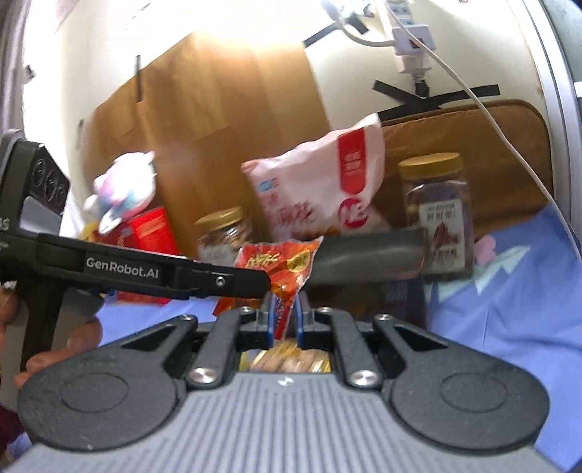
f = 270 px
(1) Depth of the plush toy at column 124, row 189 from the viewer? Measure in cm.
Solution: 46.6 cm
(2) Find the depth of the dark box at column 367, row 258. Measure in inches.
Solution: 10.9 in
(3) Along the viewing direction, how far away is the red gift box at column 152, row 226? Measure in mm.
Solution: 520 mm
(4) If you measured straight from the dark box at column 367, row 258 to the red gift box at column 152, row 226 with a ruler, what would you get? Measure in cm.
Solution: 43.7 cm
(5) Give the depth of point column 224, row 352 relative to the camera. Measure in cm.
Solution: 6.7 cm
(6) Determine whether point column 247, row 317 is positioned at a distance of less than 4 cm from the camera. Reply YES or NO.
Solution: NO
